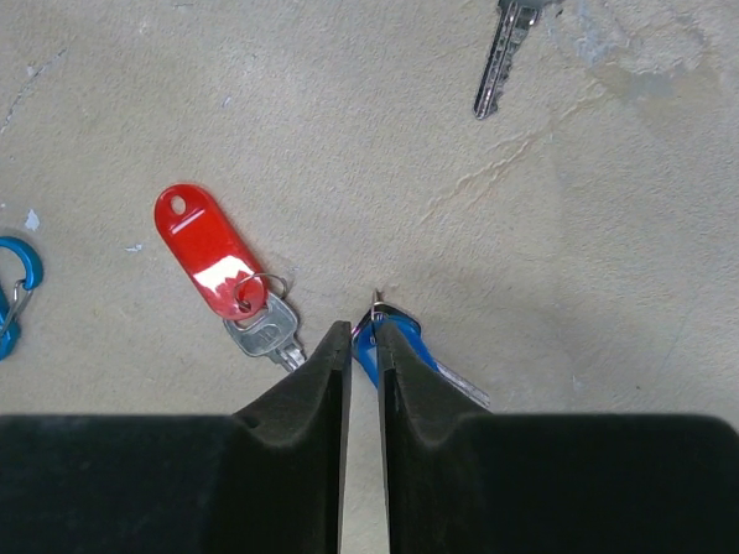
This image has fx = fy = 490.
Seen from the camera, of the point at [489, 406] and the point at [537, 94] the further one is the point at [489, 406].
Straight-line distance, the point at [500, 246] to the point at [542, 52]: 5.6cm.
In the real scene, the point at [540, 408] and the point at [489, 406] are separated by 1.7cm, point to point.
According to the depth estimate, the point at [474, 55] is 13.8cm from the camera.
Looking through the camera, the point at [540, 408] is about 16.5cm away.
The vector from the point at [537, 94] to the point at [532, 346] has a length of 7.8cm.
